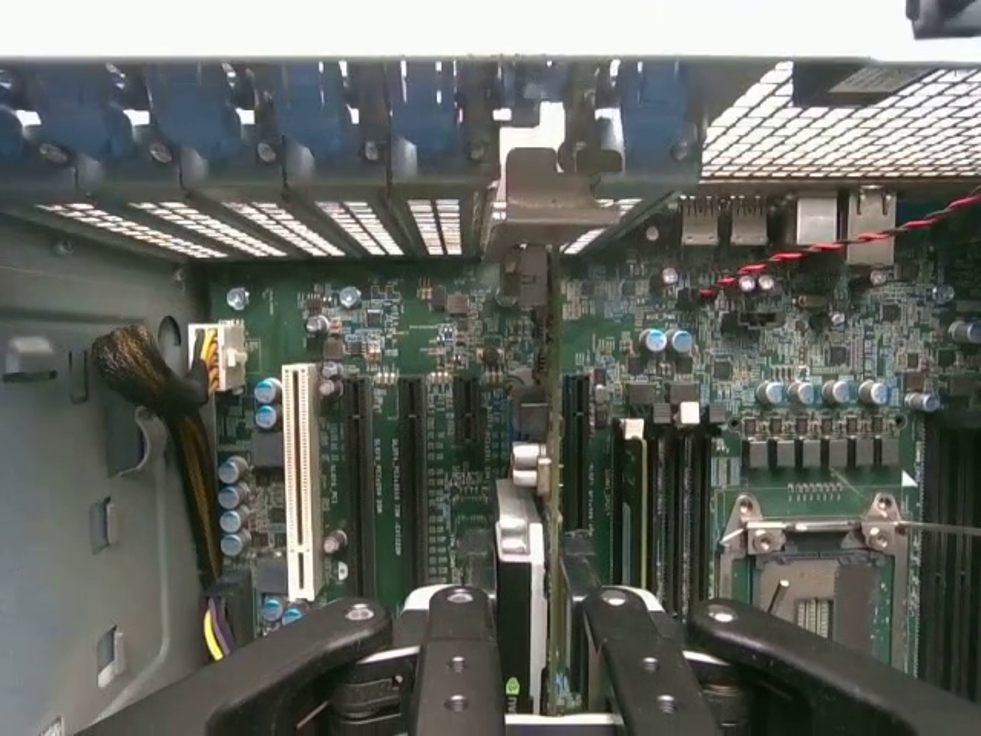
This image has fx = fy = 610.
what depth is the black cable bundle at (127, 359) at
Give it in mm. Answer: I'd say 158 millimeters.
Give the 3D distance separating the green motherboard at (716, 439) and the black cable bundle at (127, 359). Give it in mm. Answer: That's roughly 201 millimeters.
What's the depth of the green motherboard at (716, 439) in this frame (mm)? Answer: Maybe 234 millimeters.
